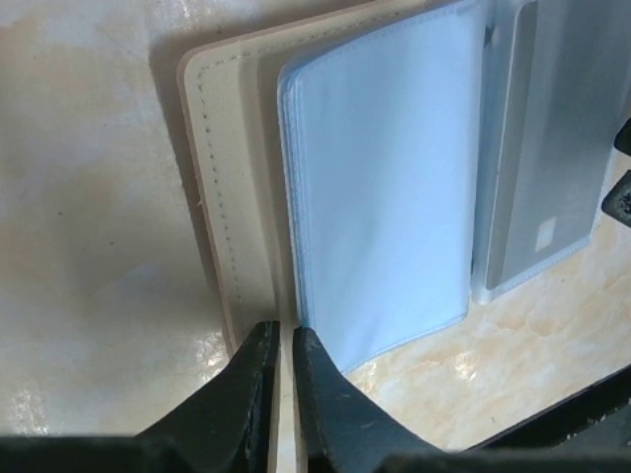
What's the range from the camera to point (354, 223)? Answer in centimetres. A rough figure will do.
Depth: 14 cm.

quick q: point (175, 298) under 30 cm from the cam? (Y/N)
Y.

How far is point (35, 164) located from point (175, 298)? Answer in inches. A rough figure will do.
Roughly 2 in.

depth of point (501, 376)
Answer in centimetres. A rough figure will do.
About 24 cm.

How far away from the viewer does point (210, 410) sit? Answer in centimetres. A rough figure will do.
The depth is 9 cm.

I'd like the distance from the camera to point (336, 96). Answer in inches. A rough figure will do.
I'd estimate 5 in.

